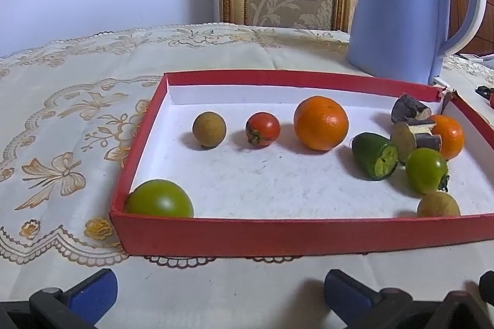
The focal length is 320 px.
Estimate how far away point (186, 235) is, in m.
0.153
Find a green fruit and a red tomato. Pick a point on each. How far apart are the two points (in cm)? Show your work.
Green fruit: pixel (156, 197), depth ≈ 15.8 cm
Red tomato: pixel (261, 129), depth ≈ 22.6 cm
Offset in the image plane ≈ 8.0 cm
Depth offset = 22.6 - 15.8 = 6.8 cm
Straight-line distance = √(offset in the image plane² + depth offset²) = √(8.0² + 6.8²) = 10.5 cm
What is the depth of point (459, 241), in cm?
15.9
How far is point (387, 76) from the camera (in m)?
0.369
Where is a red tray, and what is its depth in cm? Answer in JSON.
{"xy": [280, 199], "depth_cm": 19.9}
